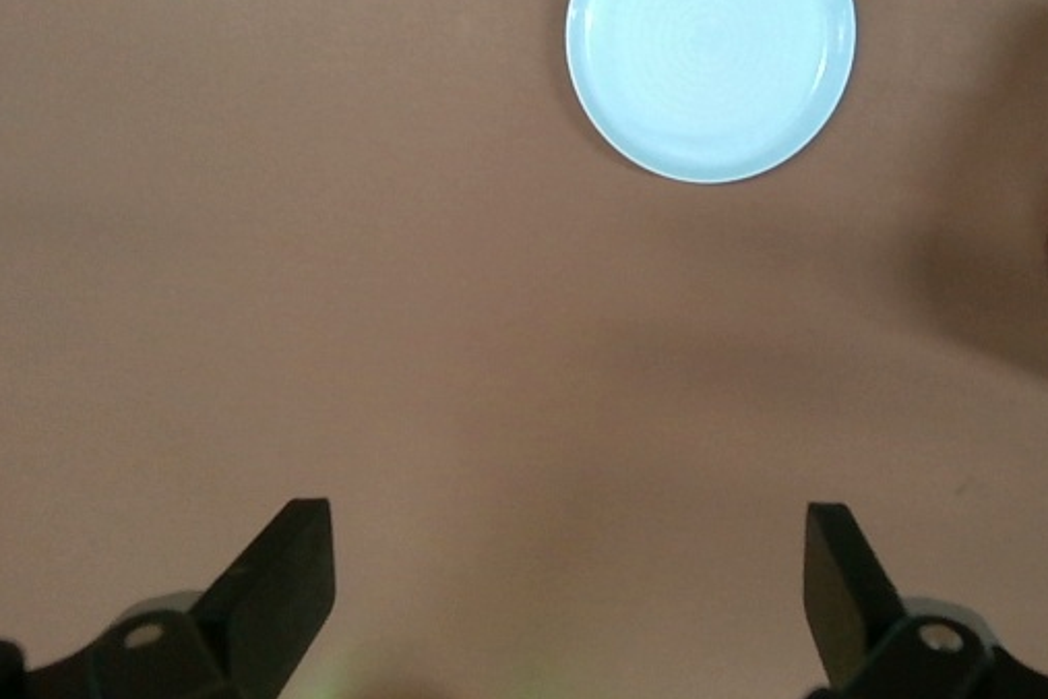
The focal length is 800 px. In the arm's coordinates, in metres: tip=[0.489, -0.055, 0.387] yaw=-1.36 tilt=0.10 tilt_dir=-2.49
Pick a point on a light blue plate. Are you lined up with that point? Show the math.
Light blue plate: pixel (710, 19)
Going straight down, the gripper lands at: (578, 233)
Gap right in the image ≈ 0.089 m
Gap up in the image ≈ 0.140 m
Image right, in the arm's axes = (cos(yaw), sin(yaw)) = (cos(-1.36), sin(-1.36)) = (0.209, -0.978)
Image up, in the arm's axes = (-sin(yaw), cos(yaw)) = (0.978, 0.209)
Move = gap right * image right + gap up * image up = 0.089 * (0.209, -0.978) + 0.140 * (0.978, 0.209) = (0.156, -0.058) m
New position = tip + move = (0.489, -0.055) + (0.156, -0.058) = (0.645, -0.113) m
Length of the move = sqrt(0.156^2 + (-0.058)^2) = 0.166 m
Lined up (within 0.02 m)? 0.166 >= 0.02, so no
